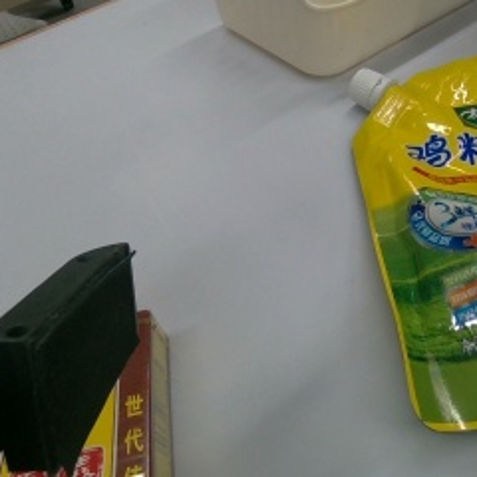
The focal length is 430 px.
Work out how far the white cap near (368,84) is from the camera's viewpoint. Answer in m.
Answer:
In camera coordinates, the white cap near (368,84) has a depth of 0.237 meters.
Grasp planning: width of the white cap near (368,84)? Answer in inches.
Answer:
The width of the white cap near (368,84) is 0.8 inches.
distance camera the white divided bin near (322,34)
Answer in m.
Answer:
Seen from the camera, the white divided bin near (322,34) lies at a depth of 0.245 meters.
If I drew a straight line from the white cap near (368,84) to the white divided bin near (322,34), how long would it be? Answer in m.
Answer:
The distance of the white cap near (368,84) from the white divided bin near (322,34) is about 0.041 meters.
